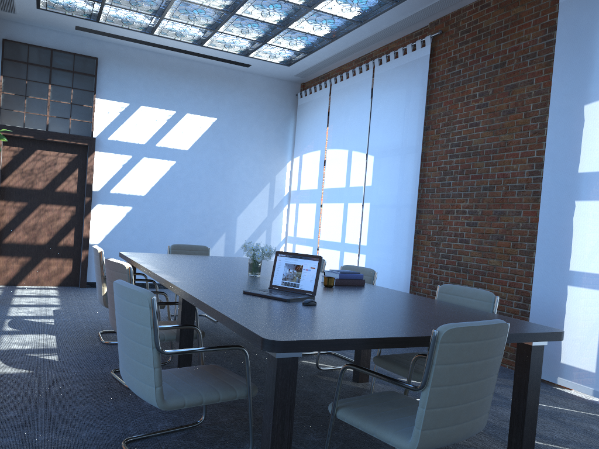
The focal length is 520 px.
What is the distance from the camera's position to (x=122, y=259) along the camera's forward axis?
871 cm

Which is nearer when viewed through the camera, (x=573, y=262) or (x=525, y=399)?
(x=525, y=399)

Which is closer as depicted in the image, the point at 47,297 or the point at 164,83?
the point at 47,297

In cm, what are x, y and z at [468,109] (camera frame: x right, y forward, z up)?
(194, 595, 156)

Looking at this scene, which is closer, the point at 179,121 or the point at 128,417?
the point at 128,417

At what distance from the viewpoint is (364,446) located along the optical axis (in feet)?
10.1

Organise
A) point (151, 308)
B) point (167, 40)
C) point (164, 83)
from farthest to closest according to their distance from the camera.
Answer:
1. point (164, 83)
2. point (167, 40)
3. point (151, 308)

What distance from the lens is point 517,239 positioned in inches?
206

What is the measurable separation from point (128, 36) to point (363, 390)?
21.9ft

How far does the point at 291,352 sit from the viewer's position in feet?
6.87

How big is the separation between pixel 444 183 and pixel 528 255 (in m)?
1.50

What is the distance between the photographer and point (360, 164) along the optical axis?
7792 mm

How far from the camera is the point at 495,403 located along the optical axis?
4097mm

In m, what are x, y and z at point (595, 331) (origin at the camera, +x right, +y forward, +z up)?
(2.50, 4.38, -0.73)

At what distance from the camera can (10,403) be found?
3320mm

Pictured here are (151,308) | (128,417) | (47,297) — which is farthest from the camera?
(47,297)

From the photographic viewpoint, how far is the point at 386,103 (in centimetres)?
727

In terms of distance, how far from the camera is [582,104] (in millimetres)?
4594

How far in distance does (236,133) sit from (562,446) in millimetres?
7533

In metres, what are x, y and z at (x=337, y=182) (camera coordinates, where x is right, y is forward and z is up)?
(0.61, 8.37, 1.02)

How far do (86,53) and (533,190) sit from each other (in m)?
6.98

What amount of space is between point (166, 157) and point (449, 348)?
764 centimetres

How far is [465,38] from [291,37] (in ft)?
8.67
